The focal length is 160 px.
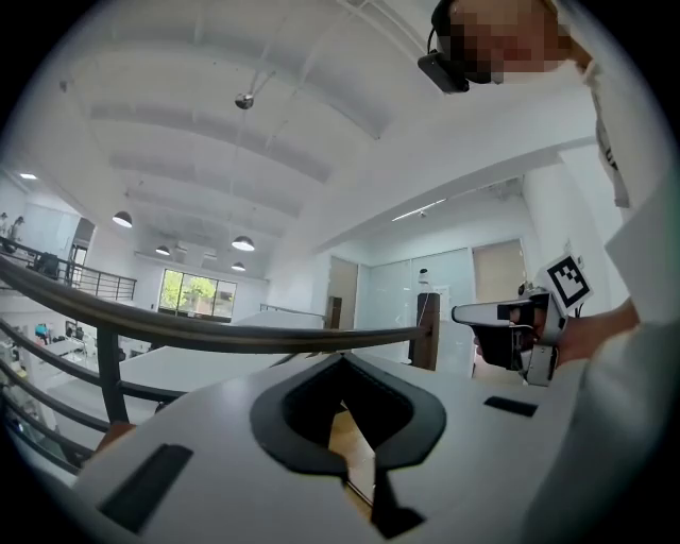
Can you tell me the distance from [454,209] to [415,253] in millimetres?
1290

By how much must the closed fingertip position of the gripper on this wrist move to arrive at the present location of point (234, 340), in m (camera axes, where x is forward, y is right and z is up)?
(0.275, -0.309, -0.136)

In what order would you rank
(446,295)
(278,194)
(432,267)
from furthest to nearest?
(278,194)
(432,267)
(446,295)

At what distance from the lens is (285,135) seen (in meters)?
2.258

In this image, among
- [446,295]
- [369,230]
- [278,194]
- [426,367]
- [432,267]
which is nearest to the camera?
[426,367]

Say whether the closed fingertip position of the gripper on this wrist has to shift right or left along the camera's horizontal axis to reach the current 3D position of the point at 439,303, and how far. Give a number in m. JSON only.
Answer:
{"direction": "right", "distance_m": 0.835}

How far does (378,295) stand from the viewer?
4213mm

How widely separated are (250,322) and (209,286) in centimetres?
614.2

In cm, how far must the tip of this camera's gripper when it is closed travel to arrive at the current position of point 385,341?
77.3

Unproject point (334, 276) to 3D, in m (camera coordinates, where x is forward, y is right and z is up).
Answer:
(3.954, -0.170, -0.084)

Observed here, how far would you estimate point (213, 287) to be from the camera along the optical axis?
5891 millimetres

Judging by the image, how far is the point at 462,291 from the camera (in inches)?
100.94

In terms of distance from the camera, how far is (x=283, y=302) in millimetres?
4870

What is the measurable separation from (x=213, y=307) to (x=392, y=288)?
23.459 feet

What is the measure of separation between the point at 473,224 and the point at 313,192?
3609mm

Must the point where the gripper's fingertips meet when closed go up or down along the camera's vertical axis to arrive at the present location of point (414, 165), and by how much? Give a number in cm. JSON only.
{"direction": "up", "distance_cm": 122.3}

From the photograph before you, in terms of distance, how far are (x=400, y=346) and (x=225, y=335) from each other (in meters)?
3.695

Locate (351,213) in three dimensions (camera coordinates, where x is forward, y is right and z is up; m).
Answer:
(2.256, 0.148, 0.885)

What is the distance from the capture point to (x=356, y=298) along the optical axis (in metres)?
4.256

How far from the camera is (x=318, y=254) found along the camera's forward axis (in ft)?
11.841

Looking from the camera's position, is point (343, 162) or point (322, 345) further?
point (343, 162)

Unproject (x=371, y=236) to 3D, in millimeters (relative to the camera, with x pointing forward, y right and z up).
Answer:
(4828, 936, 1145)

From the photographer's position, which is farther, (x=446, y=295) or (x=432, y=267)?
(x=432, y=267)

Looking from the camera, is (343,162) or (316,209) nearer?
(343,162)

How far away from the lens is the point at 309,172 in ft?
10.092

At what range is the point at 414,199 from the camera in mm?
1446

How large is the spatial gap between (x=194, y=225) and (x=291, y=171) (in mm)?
4379
